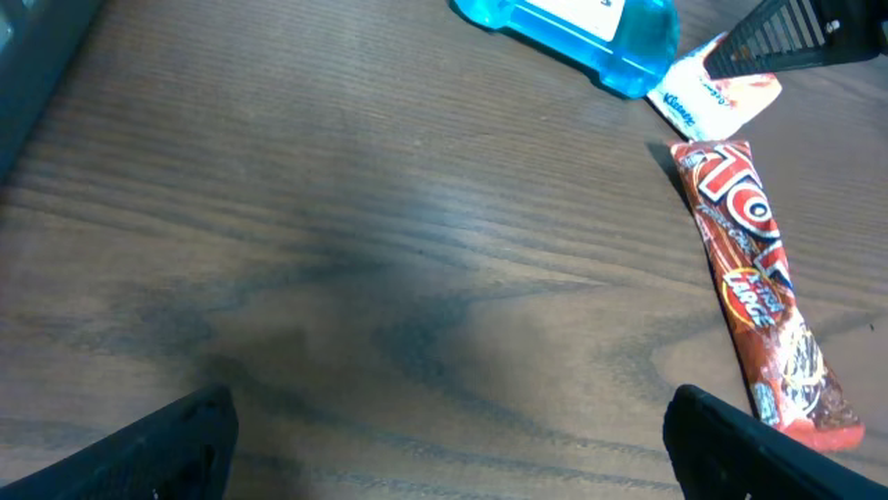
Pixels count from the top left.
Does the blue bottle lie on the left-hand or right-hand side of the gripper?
It's right for the blue bottle.
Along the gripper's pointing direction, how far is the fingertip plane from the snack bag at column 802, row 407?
I'd say 8.9 centimetres.
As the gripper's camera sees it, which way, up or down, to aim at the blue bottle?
I'd say up.
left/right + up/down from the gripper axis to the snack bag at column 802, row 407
Move 17.1 centimetres to the right and 8.9 centimetres down.
